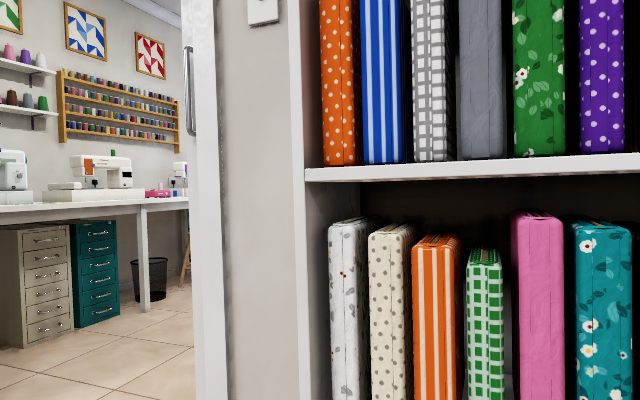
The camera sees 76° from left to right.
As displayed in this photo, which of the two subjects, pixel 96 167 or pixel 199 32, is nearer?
pixel 199 32

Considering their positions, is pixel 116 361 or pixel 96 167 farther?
pixel 96 167

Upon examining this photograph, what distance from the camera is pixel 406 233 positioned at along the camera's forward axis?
572 mm

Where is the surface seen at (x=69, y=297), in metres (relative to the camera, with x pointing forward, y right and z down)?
(2.337, -1.439, 0.560)

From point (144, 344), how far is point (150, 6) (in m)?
2.88

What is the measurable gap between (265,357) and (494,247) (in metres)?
0.55

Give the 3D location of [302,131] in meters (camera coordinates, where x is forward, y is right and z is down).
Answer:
(0.554, -0.024, -0.093)

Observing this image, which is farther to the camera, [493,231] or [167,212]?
[167,212]

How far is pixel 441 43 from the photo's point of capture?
505 millimetres

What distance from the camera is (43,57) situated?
2.62 m

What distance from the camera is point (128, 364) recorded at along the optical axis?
188.2cm

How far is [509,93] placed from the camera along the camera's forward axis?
550 mm

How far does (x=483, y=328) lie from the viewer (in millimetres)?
497

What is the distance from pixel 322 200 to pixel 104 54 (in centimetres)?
322.9

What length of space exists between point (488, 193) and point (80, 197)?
238.9 cm

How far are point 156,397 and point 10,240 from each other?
4.067 ft

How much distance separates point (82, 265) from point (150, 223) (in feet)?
3.80

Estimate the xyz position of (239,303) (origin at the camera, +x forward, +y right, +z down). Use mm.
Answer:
(914, -181, 232)

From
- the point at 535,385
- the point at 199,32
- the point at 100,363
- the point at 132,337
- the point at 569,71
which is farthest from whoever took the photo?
the point at 132,337

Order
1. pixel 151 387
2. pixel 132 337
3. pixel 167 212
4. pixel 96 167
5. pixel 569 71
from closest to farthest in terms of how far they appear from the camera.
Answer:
pixel 569 71 < pixel 151 387 < pixel 132 337 < pixel 96 167 < pixel 167 212

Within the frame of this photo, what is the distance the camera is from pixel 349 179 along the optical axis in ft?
1.74

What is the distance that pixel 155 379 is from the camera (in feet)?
5.65

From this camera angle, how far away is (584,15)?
0.45m
